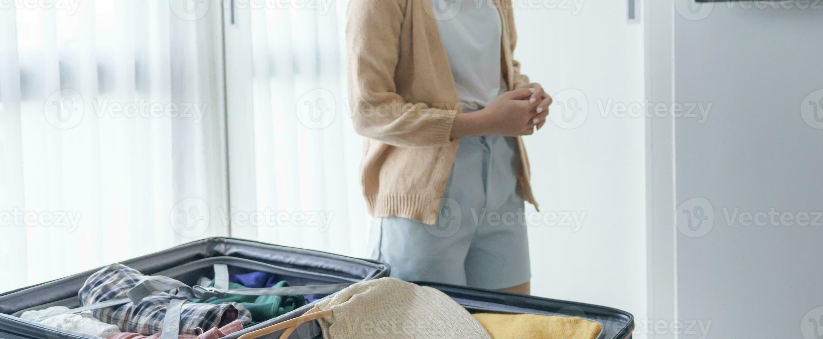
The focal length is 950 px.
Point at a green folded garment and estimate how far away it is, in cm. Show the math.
Location: (258, 302)
Edge pixels: (188, 300), (304, 303)
Size in the image = √((304 − 188)² + (303 − 300)²) = 116 px
Physical size ≈ 22.9 cm
Distance = focal length × physical size ÷ size in the image = 950 × 22.9 ÷ 116 = 187.5 cm
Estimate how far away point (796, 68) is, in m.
2.712
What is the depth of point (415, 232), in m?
2.129
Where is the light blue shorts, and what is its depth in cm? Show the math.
Location: (464, 225)
Edge pixels: (403, 279), (518, 170)
Size in the image = √((518 − 403)² + (279 − 170)²) = 158 px
Physical size ≈ 36.1 cm
Distance = focal length × physical size ÷ size in the image = 950 × 36.1 ÷ 158 = 217.1 cm
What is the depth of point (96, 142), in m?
2.905
